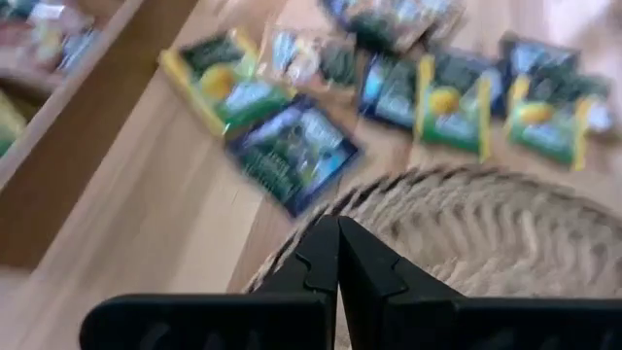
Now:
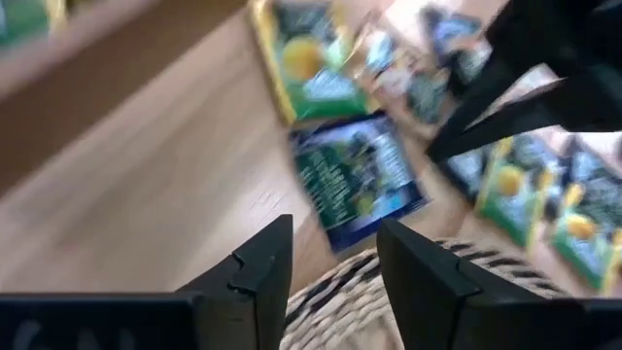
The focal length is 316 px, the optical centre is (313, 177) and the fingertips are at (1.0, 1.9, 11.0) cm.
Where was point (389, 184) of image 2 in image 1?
[324, 148]
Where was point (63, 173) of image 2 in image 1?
[69, 237]
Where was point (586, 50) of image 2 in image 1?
out of view
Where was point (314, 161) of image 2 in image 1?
[252, 157]
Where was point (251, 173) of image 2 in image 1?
[205, 186]
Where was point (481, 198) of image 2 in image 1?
[417, 127]
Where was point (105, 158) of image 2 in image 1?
[95, 215]
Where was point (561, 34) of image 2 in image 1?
out of view
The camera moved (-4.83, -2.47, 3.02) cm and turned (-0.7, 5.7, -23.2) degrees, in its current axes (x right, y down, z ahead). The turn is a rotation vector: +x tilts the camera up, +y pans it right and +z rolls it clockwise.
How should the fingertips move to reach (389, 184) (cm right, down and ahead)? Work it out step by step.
Match in image 1: (324, 148)
Lens distortion: small
Corrected for the turn = (324, 148) rotated by (0.7, -5.7, 23.2) degrees = (305, 145)
Shift in x = 305 - 389 = -84 px
Pixels from centre = 305 - 313 = -8 px
Depth = (focal length * move right - pixels from centre * move ahead) / shift = (316 * (-4.83) - (-8) * 3.02) / (-84) = (-1526.28 - (-24.16)) / (-84) = -1502.12 / (-84) = 17.9 cm
Right of the camera = (x - centre x) * depth / focal length = (389 - 313) * 17.9 / 316 = 4.3 cm
Down from the camera = (y - centre y) * depth / focal length = (184 - 177) * 17.9 / 316 = 0.4 cm
From the fingertips = (right, down, depth) - fingertips = (4.3, 0.4, 17.9) - (1.0, 1.9, 11.0) = (3.3, -1.5, 6.9) cm
Would the fingertips close on that exact spot? no
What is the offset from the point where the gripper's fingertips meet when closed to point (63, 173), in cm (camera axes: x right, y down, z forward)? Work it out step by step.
Match in image 1: (69, 237)
Lens distortion: small
Corrected for the turn = (69, 237) rotated by (0.7, -5.7, 23.2) degrees = (11, 122)
Shift in x = 11 - 63 = -52 px
Pixels from centre = 11 - 313 = -302 px
Depth = (focal length * move right - pixels from centre * move ahead) / shift = (316 * (-4.83) - (-302) * 3.02) / (-52) = (-1526.28 - (-912.04)) / (-52) = -614.24 / (-52) = 11.8 cm
Right of the camera: about -9.5 cm
Down from the camera: about -0.2 cm
From the fingertips = (right, down, depth) - fingertips = (-9.5, -0.2, 11.8) - (1.0, 1.9, 11.0) = (-10.5, -2.1, 0.8) cm
Would the fingertips close on that exact spot? no
